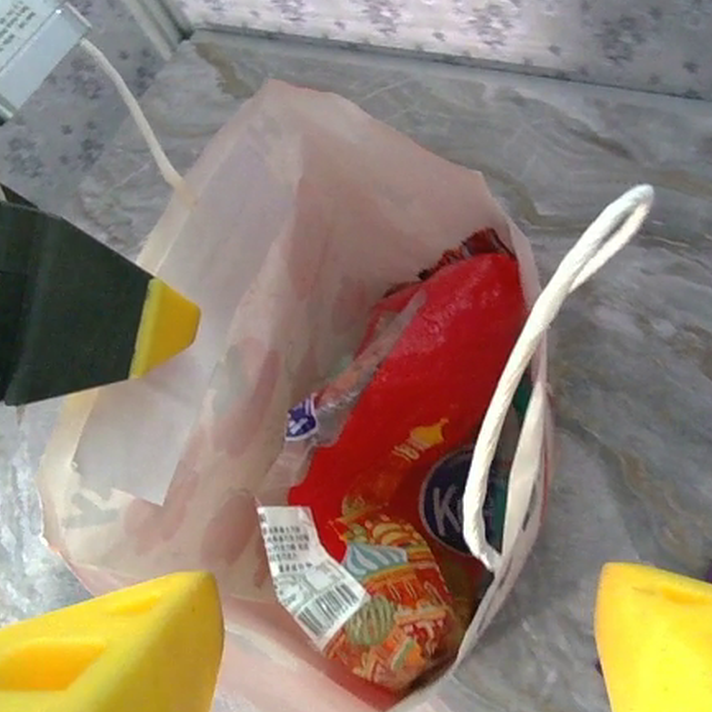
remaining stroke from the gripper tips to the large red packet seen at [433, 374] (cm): 16
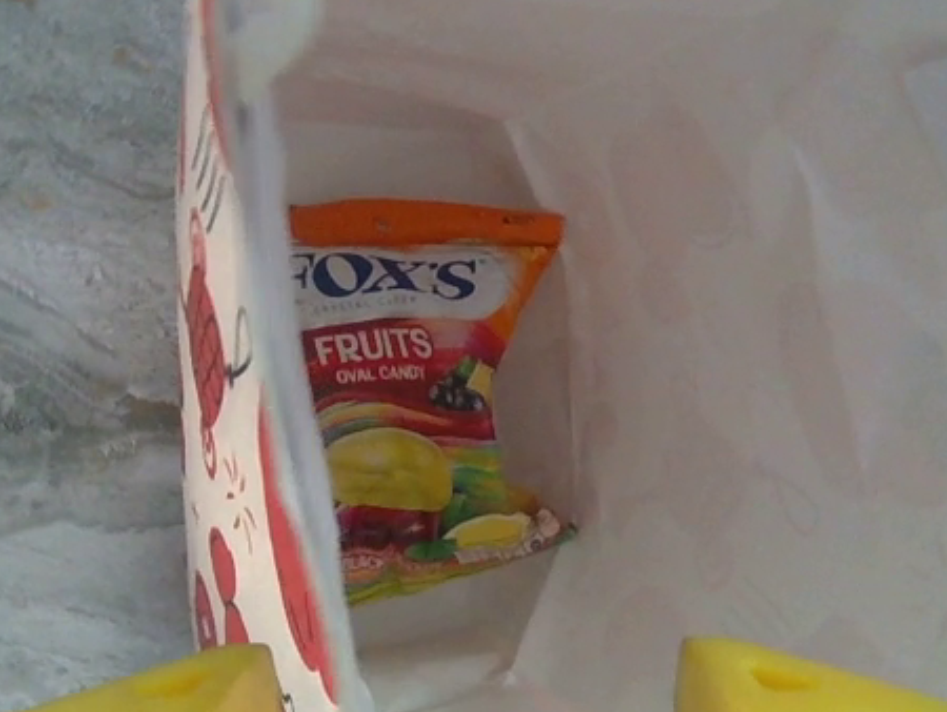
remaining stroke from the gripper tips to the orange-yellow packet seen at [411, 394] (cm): 18
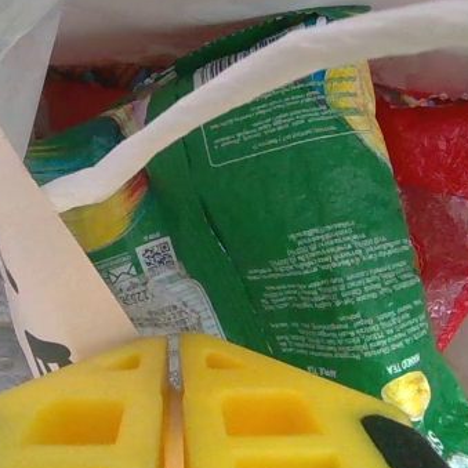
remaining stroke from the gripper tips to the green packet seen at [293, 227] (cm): 5
